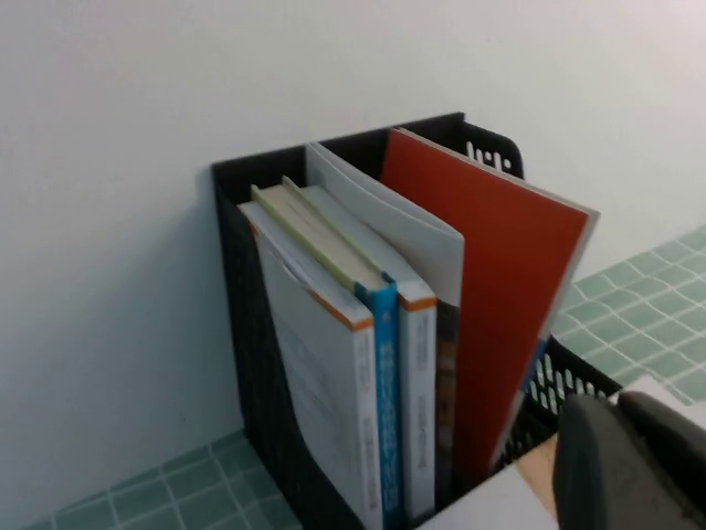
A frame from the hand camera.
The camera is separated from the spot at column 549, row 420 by 0.636 metres.
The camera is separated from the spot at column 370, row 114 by 0.608 metres.
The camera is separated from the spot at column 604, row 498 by 0.082 metres.
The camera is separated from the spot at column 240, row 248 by 0.529 metres.
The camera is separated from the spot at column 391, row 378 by 0.419 metres.
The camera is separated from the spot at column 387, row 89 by 0.606 metres.
